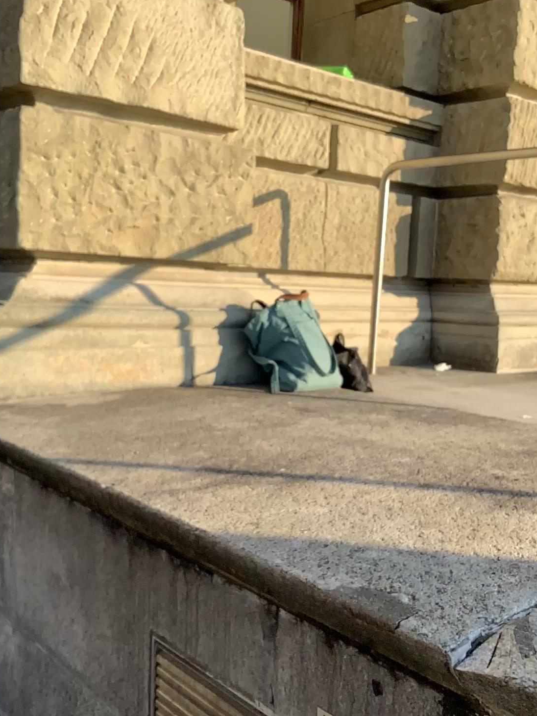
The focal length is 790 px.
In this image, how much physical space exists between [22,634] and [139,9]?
2066 mm

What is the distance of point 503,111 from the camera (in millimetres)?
4296

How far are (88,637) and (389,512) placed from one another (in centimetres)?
95

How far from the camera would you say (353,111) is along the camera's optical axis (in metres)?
4.07

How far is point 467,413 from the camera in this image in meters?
2.46

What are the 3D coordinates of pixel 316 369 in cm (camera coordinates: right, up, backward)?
(18, -4, -290)

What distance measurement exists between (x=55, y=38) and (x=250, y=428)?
56.4 inches

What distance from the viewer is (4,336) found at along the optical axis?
95.8 inches

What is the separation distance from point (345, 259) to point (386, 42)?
1.31m

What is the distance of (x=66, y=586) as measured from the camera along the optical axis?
202 centimetres

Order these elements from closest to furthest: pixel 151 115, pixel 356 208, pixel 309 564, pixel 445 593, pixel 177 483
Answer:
pixel 445 593, pixel 309 564, pixel 177 483, pixel 151 115, pixel 356 208

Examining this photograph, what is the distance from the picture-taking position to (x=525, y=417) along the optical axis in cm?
244

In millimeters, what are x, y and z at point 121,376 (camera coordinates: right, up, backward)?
(-492, -64, -2636)

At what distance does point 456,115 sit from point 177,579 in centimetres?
357

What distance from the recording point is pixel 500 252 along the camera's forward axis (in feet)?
14.1

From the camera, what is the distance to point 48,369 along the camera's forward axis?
249 centimetres

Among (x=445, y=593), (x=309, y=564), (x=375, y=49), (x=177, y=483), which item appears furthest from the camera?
(x=375, y=49)

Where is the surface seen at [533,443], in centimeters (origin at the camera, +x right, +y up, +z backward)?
(68, -22, -200)

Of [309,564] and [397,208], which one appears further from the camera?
[397,208]

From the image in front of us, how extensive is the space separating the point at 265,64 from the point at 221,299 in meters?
1.27

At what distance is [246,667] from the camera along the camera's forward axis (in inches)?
57.0

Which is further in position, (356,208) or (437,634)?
(356,208)

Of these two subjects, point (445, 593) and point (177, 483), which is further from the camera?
point (177, 483)
